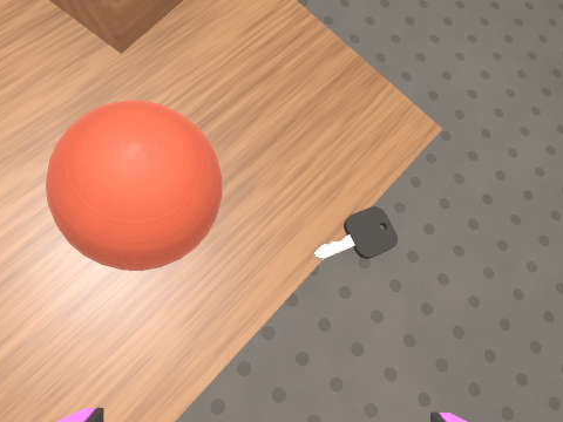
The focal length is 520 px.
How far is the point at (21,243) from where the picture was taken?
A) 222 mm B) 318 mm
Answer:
A
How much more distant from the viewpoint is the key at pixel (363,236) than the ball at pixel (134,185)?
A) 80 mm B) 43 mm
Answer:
A
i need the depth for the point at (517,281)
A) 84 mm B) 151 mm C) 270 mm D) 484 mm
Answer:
C
